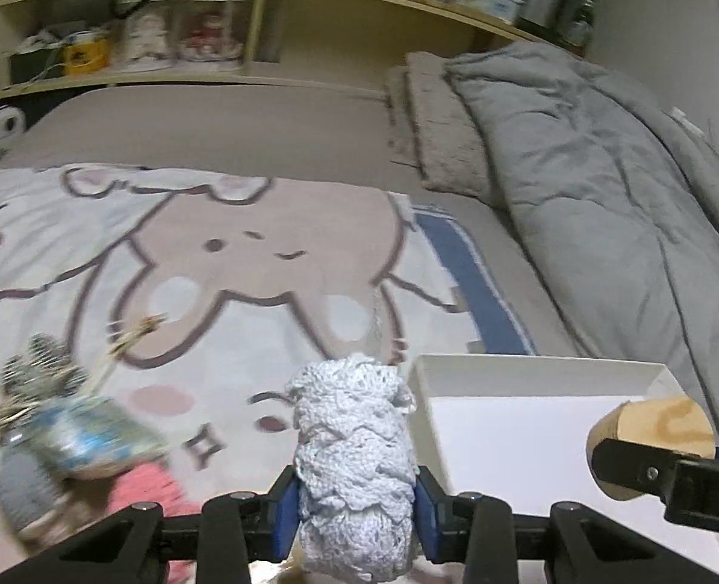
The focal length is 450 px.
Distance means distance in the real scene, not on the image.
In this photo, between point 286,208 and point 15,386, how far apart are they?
0.38 m

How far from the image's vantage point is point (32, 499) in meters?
0.18

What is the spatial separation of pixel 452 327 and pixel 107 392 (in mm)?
319

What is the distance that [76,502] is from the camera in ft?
0.69

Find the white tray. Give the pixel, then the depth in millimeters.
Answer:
(533,378), 382 millimeters

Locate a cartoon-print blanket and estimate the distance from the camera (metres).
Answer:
(214, 270), 0.437 metres

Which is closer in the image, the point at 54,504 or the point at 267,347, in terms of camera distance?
the point at 54,504

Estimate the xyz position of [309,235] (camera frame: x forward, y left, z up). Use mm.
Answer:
(520, 57, 66)

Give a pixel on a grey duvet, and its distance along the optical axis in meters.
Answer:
(630,191), 0.628 meters

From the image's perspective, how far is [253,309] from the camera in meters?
0.41

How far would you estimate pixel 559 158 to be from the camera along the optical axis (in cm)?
65.9

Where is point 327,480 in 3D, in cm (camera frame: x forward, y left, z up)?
(11.6, 0.9, -5.2)

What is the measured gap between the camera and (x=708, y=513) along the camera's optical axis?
0.286 feet

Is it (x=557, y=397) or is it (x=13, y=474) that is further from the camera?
(x=557, y=397)

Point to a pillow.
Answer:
(437, 132)

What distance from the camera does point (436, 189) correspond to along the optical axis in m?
0.78

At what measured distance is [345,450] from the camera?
121 mm

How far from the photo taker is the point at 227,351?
1.187ft

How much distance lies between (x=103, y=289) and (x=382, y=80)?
106.2cm

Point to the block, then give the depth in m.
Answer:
(653,432), 0.164 m

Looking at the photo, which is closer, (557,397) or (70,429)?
(70,429)

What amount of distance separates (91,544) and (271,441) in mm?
244
